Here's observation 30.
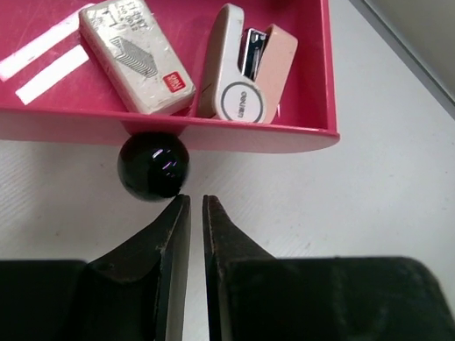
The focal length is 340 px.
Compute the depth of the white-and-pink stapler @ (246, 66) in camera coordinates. The white-and-pink stapler @ (246, 66) sits about 16 cm away.
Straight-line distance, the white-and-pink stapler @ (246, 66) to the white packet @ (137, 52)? 5 cm or so.
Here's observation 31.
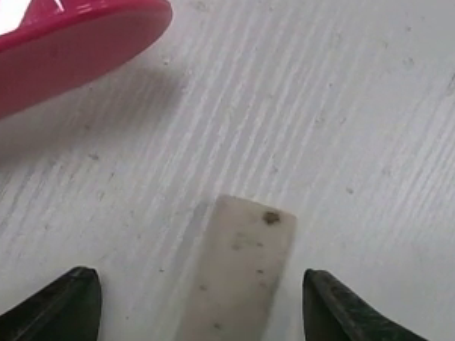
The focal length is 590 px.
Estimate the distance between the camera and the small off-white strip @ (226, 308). Approximately 15 cm.
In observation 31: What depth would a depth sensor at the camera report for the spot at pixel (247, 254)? It's roughly 16 cm from the lens.
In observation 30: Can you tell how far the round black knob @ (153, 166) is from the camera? Estimated at 13 cm.
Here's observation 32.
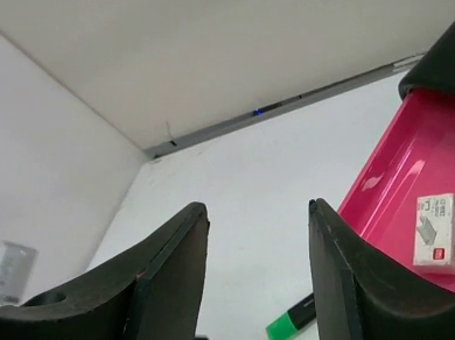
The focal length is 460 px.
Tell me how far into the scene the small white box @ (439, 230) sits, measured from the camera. The depth is 31 cm.
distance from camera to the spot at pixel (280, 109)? Estimated at 84 cm.
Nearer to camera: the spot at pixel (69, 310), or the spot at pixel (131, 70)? The spot at pixel (69, 310) is in front.
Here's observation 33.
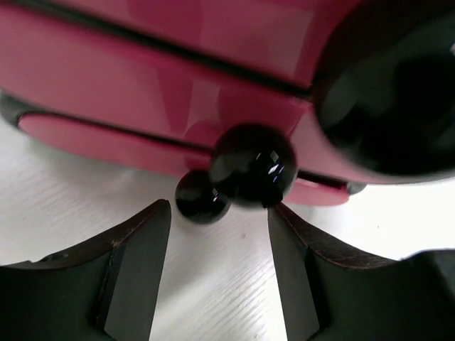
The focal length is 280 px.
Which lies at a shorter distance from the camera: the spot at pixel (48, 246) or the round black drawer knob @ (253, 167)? The round black drawer knob @ (253, 167) is in front.
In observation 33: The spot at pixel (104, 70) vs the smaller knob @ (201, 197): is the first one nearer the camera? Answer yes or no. yes
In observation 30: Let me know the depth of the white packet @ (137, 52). Looks like 15 cm.
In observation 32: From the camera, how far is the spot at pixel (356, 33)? Looks like 69 cm.
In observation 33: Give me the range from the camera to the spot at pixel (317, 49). That's 7 cm.
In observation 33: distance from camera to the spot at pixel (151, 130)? Around 11 cm.
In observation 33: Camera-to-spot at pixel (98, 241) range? Roughly 9 cm.
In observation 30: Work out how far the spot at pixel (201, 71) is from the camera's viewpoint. The depth is 17 cm.
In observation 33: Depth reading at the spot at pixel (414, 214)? That's 25 cm.
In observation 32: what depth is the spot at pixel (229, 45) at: Somewhere near 78 cm.
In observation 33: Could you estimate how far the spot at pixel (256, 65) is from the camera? It's about 8 cm away.
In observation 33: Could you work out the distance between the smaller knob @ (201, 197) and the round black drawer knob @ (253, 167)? Around 5 cm, point to point.
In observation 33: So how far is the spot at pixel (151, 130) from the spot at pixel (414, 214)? Approximately 25 cm.
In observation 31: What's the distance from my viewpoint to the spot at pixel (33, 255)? Maybe 15 cm.
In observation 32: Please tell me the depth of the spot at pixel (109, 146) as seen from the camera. About 103 cm from the camera.
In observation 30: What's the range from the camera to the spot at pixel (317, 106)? 17 cm from the camera.
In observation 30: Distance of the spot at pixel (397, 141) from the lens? About 39 cm.
